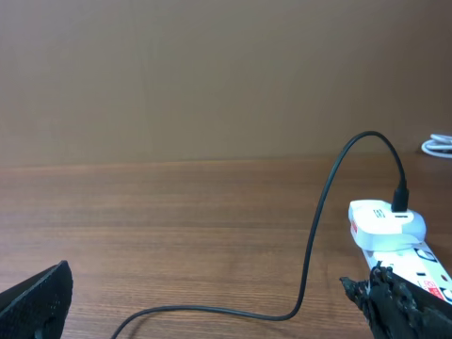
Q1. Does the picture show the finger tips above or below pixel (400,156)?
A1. Below

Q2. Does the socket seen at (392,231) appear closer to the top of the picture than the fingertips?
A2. Yes

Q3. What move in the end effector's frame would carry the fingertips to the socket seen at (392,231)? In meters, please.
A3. Right: 0.175 m, then down: 0.115 m, then forward: 0.184 m

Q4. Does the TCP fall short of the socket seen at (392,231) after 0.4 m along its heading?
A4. No

